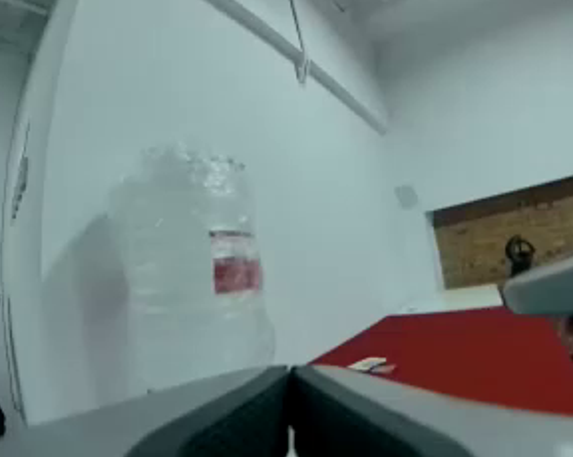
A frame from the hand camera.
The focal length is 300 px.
<question>Is the spot at pixel 176,209 located more distant from the camera compared to the spot at pixel 474,227?</question>
<answer>no</answer>
<question>Is the spot at pixel 369,295 more remote from the camera than the spot at pixel 406,297?</question>
<answer>no</answer>
<question>What's the depth of the spot at pixel 508,110 in this frame?</question>
<answer>6.2 feet</answer>
<question>distance camera the spot at pixel 418,150</question>
<answer>7.6 feet</answer>
<question>I'd like to know the distance between the spot at pixel 418,150 and the spot at pixel 176,209.</question>
<answer>7.7 feet</answer>
<question>what is distance of the spot at pixel 498,229 to the camera</question>
<answer>6.9 feet</answer>
